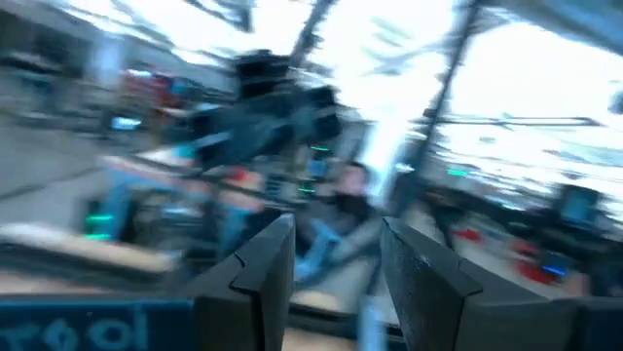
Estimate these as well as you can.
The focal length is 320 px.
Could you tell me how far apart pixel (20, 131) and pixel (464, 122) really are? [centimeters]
~517.3 centimeters
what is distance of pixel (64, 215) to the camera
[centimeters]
Its depth is about 260.1 centimeters.
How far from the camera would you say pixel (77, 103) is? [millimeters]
It's about 3779 millimeters away.
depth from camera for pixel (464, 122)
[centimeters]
Close to 374.5 centimeters.
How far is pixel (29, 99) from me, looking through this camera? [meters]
I'd say 3.614 meters.
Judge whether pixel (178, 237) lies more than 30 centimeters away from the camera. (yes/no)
Yes
